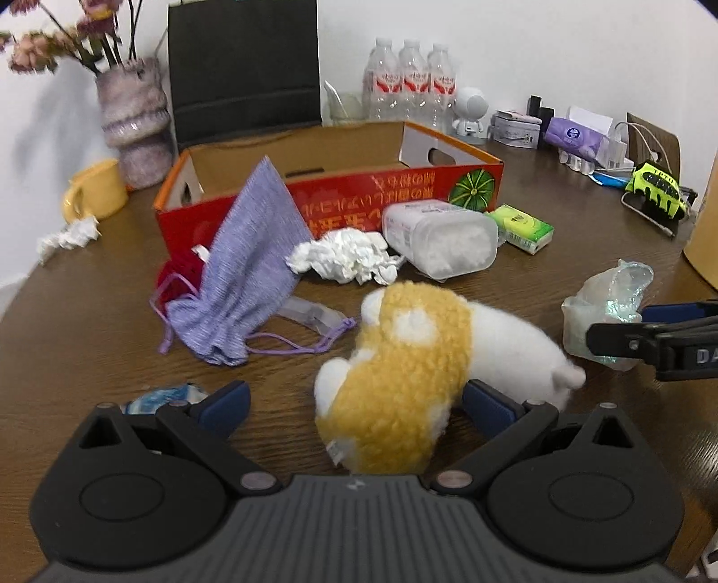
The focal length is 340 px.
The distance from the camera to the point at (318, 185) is 0.254 m.
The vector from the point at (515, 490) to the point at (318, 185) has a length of 0.247 m.
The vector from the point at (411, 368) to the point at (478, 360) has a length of 0.037 m.
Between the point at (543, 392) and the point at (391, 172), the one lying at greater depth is the point at (391, 172).
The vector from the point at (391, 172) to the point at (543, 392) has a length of 0.208 m.
